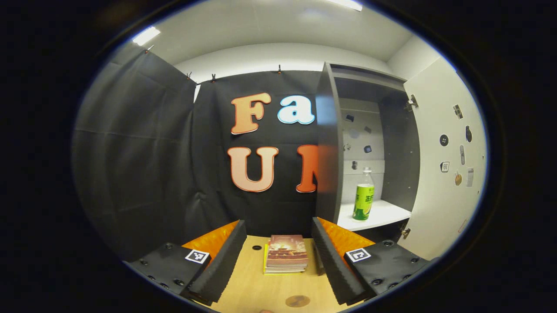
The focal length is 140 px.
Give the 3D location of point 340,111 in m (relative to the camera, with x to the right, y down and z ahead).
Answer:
(0.174, -0.147, 0.341)

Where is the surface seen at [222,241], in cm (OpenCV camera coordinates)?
(-4.7, 8.1, 9.2)

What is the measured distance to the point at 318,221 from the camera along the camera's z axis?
13.3 cm

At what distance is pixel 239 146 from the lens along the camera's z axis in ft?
2.876

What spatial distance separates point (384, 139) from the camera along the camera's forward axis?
1.923 ft

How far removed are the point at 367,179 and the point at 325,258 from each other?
1.286 ft

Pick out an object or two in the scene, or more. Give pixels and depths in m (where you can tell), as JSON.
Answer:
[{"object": "round brown coaster", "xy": [297, 301]}, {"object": "grey cabinet", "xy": [327, 148], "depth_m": 0.475}, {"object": "white shelf", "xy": [382, 214], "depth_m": 0.391}, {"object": "bottle", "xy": [363, 194], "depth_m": 0.372}]

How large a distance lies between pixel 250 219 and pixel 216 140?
0.676m

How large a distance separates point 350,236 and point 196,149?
39.70 inches

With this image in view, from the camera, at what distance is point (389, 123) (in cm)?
51.3

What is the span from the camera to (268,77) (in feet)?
2.914

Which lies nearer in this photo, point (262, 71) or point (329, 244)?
point (329, 244)

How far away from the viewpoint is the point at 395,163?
48.7cm

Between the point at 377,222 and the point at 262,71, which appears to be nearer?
the point at 377,222

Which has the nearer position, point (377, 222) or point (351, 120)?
point (377, 222)

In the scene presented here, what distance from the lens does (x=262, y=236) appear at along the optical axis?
0.847 metres

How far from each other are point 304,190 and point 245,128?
0.578m

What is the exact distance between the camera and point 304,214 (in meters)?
0.790
